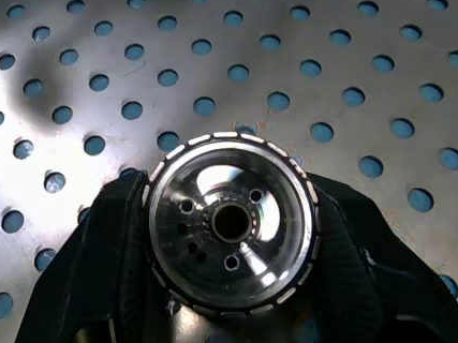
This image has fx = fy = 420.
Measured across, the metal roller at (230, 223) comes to 3cm.
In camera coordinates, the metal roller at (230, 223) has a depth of 8cm.
